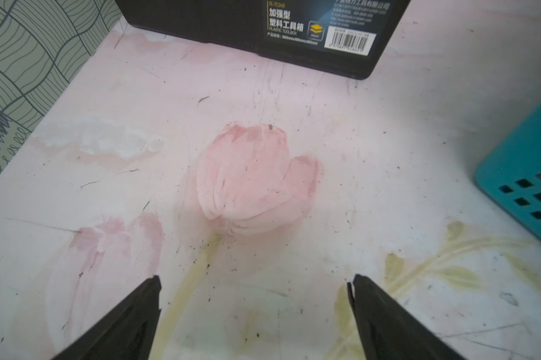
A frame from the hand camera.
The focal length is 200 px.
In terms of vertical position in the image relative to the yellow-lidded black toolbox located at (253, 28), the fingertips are further down.
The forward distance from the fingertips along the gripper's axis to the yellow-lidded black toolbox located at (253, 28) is 0.198 meters.
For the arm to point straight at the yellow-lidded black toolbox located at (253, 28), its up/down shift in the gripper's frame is 0.122 meters up.
